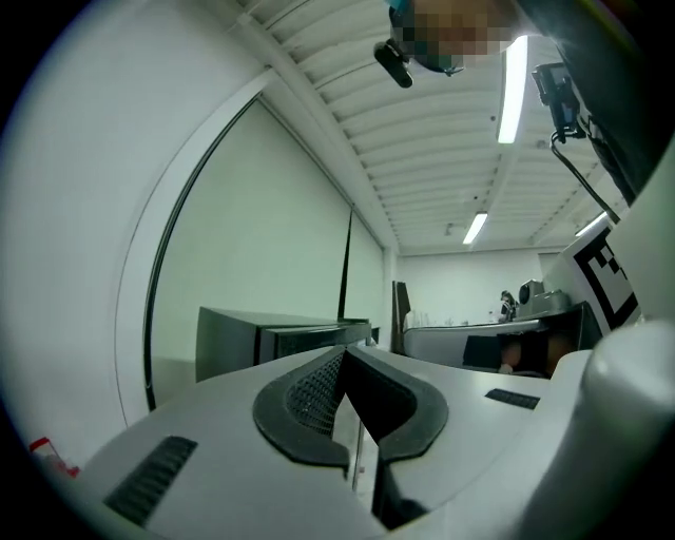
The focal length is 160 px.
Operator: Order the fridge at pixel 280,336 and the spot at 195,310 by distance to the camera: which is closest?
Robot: The fridge at pixel 280,336
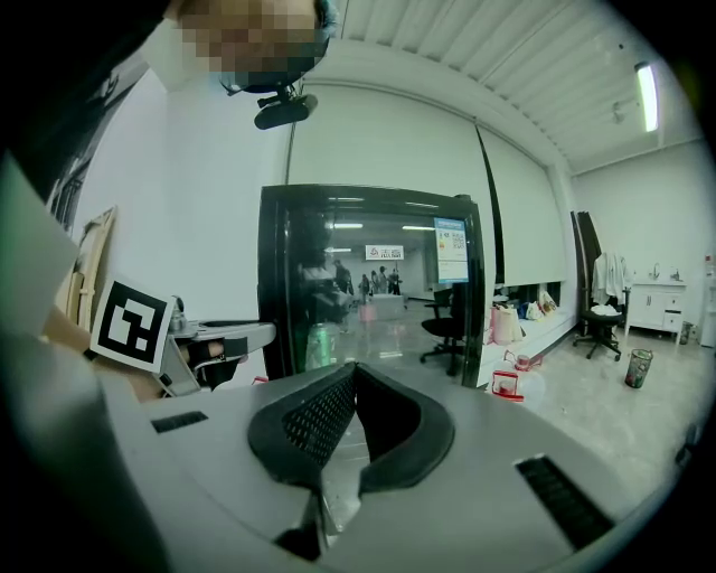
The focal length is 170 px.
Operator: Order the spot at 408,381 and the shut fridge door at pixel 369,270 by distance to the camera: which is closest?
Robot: The spot at 408,381
